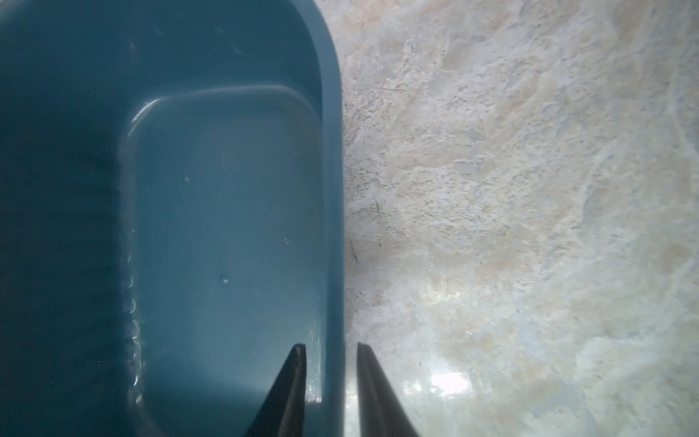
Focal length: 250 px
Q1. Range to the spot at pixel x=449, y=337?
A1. Close to 13.5 centimeters.

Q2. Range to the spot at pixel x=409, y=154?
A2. Close to 13.5 centimeters.

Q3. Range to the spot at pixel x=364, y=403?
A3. Close to 7.7 centimeters.

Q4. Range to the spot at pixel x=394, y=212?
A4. Close to 13.7 centimeters.

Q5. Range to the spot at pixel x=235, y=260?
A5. Close to 15.0 centimeters.

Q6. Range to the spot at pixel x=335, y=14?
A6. Close to 13.9 centimeters.

